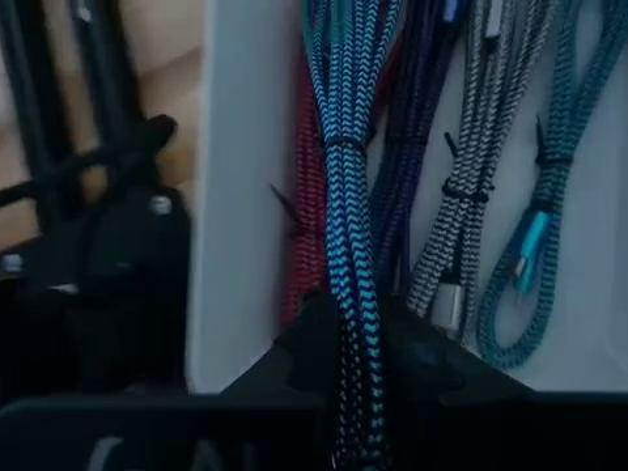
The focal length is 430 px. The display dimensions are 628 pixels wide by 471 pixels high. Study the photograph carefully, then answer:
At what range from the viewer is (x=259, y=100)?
15.6cm

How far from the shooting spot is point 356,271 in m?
0.100

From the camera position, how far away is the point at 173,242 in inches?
8.00

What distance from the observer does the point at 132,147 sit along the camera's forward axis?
22.1cm

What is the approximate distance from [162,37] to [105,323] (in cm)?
15.4

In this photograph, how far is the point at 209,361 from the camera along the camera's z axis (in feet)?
0.471

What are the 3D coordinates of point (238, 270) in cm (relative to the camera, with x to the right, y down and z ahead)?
(-2.8, 1.3, 15.6)

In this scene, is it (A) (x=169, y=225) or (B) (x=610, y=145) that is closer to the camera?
(B) (x=610, y=145)

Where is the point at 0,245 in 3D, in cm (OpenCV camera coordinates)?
(-21.0, 0.7, 28.2)

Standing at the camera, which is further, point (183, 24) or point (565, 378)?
point (183, 24)

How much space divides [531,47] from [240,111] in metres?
0.114

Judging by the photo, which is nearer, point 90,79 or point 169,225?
point 169,225

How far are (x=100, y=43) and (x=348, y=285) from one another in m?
0.215

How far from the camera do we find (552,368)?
173mm

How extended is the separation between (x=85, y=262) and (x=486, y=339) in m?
0.189

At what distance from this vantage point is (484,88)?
0.163 m

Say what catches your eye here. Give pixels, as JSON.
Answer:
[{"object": "light blue cable", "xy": [346, 196]}]

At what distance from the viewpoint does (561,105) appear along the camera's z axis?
0.526ft
